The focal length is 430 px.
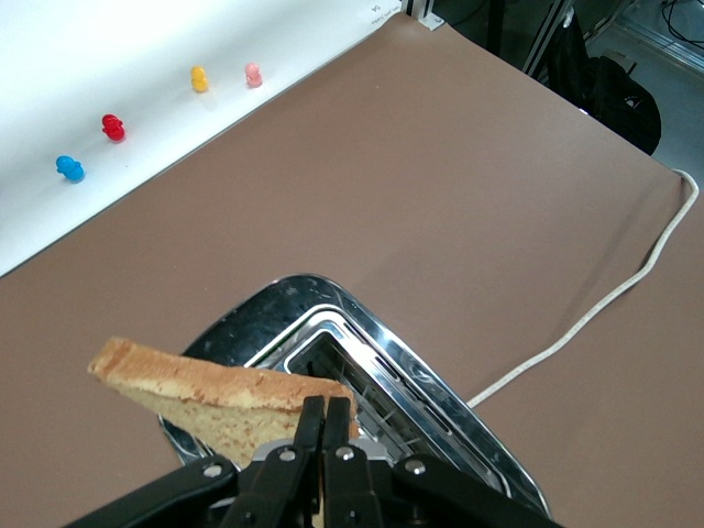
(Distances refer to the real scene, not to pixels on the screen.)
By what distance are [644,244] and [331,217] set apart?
0.393 m

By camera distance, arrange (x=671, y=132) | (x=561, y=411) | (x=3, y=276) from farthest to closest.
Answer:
(x=671, y=132), (x=3, y=276), (x=561, y=411)

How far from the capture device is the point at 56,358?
44.4cm

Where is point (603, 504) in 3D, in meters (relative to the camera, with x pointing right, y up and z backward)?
(0.239, -0.229, -0.404)

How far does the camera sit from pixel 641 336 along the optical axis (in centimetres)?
47.8

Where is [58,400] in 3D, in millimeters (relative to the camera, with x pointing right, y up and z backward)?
(-299, -137, -426)

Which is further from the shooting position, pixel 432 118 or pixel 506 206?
pixel 432 118

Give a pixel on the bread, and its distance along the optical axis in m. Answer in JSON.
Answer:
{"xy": [209, 394], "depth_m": 0.176}

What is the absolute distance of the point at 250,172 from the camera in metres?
0.557

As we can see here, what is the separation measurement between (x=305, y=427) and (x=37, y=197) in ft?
1.871

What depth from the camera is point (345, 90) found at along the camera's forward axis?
62.6 cm

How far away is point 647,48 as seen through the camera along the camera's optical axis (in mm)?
1707

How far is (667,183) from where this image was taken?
57.2 cm

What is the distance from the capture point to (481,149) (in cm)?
58.7

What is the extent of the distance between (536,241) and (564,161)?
0.466ft

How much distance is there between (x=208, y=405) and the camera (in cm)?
17.4

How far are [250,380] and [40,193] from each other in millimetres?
525

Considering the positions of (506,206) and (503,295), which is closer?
(503,295)
